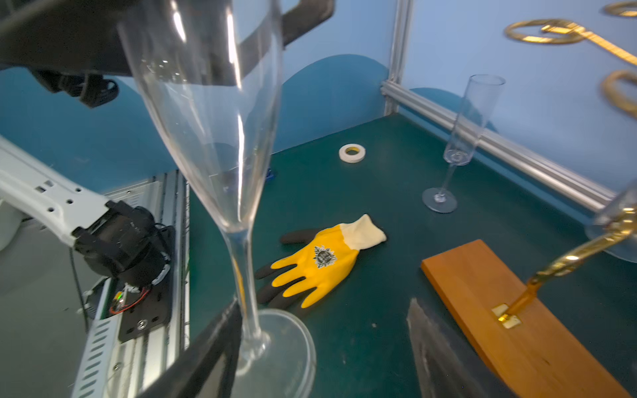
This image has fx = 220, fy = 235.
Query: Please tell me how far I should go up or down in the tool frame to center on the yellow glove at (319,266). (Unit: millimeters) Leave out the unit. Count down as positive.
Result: 199
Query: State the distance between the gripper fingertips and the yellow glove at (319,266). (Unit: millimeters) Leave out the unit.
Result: 300
